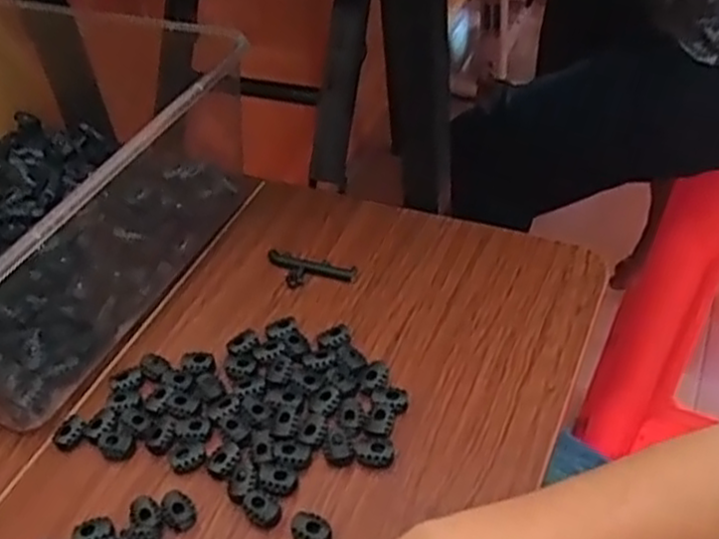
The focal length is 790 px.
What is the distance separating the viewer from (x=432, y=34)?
51.3 cm

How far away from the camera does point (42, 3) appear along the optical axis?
24.60 inches

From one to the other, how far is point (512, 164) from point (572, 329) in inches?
13.61

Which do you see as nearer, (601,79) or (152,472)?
(152,472)

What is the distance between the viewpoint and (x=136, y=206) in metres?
0.588

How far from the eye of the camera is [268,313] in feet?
1.786

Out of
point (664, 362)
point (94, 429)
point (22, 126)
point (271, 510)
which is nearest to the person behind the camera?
point (271, 510)

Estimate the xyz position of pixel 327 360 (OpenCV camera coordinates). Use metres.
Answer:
(-0.020, 0.058, 0.502)

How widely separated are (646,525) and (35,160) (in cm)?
52.3

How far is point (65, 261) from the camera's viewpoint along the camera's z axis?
0.534 m

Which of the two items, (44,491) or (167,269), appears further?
(167,269)

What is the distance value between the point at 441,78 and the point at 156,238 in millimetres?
230

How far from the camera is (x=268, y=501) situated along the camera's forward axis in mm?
433

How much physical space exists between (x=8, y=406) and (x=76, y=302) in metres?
0.083

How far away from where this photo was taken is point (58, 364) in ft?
1.608

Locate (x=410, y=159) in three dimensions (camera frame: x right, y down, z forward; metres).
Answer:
(0.038, -0.083, 0.599)

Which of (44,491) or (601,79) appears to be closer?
(44,491)

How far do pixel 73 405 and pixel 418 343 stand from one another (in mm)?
227

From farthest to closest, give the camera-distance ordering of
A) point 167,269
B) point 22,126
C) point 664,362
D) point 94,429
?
point 664,362 → point 22,126 → point 167,269 → point 94,429

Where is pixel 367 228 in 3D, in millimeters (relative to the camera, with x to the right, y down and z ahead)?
(6, -31, 597)

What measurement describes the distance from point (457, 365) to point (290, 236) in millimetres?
178

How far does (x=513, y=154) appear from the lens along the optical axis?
813mm

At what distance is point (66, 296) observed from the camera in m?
0.520
